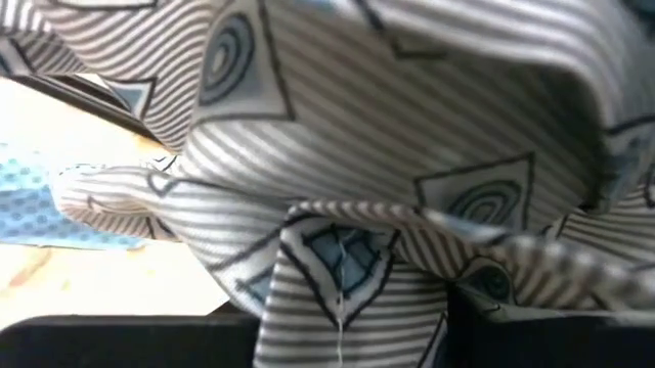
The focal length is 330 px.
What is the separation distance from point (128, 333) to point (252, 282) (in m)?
0.029

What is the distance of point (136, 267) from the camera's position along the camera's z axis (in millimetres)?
449

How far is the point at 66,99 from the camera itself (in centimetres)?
59.5

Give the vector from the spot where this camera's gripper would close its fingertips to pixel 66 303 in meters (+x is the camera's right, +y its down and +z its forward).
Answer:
(-0.312, 0.113, 0.265)

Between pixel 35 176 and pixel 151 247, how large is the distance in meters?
0.164

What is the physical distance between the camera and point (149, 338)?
35 millimetres

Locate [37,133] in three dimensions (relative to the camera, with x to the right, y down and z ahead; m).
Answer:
(-0.459, -0.085, 0.514)

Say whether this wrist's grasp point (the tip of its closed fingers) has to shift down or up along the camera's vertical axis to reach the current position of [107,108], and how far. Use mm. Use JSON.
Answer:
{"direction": "up", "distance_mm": 171}

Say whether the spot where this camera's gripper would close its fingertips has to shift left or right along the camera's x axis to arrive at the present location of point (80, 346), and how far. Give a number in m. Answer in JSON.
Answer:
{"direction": "left", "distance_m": 0.037}

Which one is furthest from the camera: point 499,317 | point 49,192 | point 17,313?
point 49,192

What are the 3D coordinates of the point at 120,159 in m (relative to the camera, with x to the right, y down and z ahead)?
(-0.364, -0.047, 0.570)

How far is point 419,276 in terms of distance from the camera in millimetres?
68

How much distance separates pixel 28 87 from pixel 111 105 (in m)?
0.121

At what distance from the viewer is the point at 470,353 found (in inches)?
2.37

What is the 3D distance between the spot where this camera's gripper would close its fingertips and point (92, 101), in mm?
719

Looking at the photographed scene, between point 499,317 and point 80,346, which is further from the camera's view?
point 499,317

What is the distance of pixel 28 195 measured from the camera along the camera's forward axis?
38.0cm

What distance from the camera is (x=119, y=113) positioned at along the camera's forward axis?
2.124 feet

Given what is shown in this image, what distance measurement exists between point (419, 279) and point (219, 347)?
4.4cm

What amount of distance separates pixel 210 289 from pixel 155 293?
7.5 centimetres

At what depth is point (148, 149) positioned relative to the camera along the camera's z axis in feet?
2.046

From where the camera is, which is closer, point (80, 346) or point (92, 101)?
point (80, 346)

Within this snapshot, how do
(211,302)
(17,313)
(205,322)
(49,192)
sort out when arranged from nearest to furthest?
(205,322) → (17,313) → (49,192) → (211,302)

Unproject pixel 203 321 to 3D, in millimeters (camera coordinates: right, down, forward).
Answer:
(-14, 14, 35)

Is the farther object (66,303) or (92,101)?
(92,101)

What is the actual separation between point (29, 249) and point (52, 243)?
0.072 ft

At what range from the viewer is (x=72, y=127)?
0.561 meters
